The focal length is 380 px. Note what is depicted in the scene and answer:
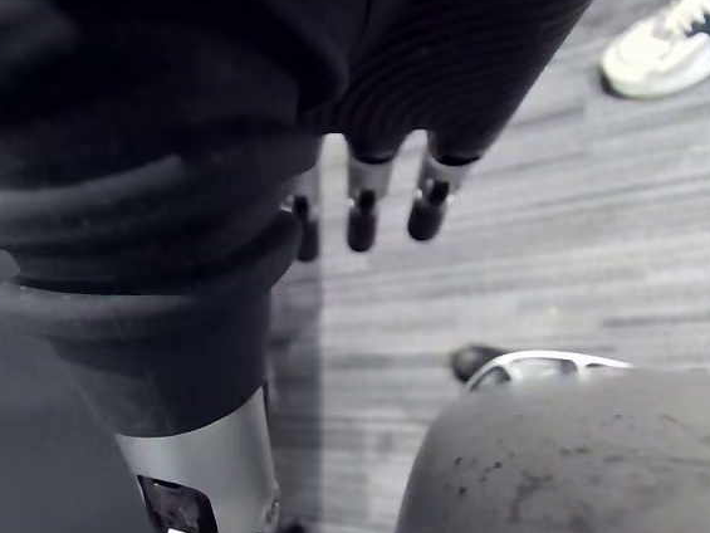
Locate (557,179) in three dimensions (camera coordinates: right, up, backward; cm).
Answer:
(27.9, 12.0, -54.8)

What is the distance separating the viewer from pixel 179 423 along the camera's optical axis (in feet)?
0.195

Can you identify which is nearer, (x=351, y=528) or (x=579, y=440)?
(x=579, y=440)

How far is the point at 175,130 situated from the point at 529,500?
2.74 inches

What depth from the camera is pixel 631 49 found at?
1.671 feet

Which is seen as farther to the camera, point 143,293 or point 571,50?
point 571,50

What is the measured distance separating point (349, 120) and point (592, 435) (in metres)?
0.075

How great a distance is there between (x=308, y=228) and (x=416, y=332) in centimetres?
44.8

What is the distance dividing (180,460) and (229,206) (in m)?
0.044

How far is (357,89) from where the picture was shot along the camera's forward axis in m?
0.076

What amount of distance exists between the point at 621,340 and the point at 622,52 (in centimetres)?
36.8

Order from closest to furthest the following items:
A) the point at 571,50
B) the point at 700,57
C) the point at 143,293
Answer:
1. the point at 143,293
2. the point at 700,57
3. the point at 571,50

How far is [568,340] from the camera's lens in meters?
0.505

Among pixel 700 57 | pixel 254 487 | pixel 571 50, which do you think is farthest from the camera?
pixel 571 50

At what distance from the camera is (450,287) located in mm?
572

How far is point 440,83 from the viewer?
7.6cm

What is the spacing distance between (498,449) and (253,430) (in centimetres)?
4.7

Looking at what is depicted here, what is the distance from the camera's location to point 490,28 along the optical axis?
6.6cm

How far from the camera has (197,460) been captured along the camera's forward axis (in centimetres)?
6.2

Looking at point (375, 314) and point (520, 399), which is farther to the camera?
point (375, 314)

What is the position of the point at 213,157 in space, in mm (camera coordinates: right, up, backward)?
(-17, 13, -44)

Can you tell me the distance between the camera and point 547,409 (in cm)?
7.5

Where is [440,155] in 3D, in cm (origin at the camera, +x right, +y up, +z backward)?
(2.4, 3.2, -11.2)
